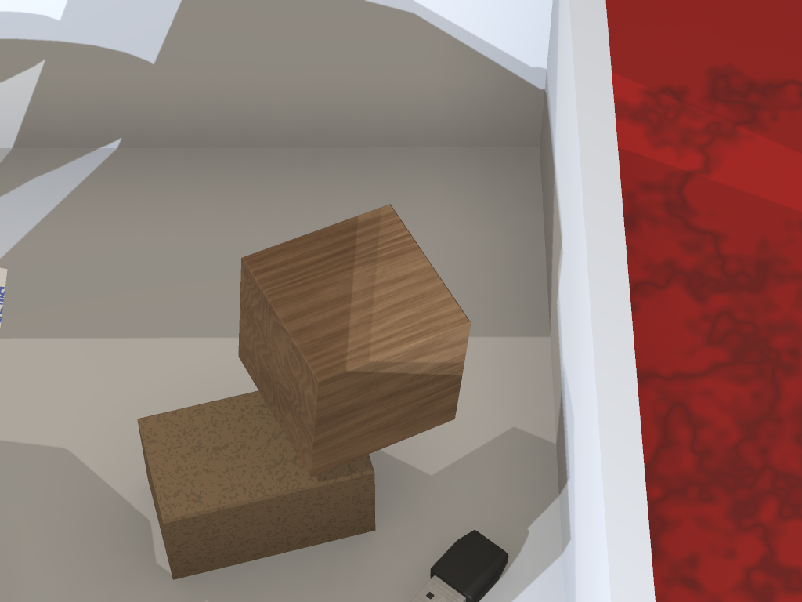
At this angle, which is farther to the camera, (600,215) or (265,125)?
(265,125)

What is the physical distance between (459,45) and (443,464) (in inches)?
5.36

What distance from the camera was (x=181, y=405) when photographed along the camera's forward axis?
2.241 ft

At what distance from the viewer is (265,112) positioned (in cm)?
72.8

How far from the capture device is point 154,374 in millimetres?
690

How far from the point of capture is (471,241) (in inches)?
28.38

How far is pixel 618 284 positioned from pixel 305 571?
0.478 ft

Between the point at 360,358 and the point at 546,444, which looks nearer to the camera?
the point at 360,358

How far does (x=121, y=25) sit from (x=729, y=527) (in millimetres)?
247

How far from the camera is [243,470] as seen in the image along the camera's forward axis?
2.062 ft

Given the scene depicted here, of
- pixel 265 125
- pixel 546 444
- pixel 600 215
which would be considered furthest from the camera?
pixel 265 125

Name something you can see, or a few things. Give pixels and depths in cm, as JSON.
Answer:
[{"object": "cube", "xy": [351, 339], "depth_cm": 59.7}]

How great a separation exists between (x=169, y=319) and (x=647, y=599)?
9.42 inches

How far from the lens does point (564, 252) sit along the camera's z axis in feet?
2.111

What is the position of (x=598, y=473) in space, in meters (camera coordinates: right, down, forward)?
(0.049, 0.043, 0.542)

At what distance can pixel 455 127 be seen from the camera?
73.5cm

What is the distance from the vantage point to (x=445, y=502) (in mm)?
663

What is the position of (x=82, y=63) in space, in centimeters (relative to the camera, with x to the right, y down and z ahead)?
(-10.4, -7.7, 70.8)
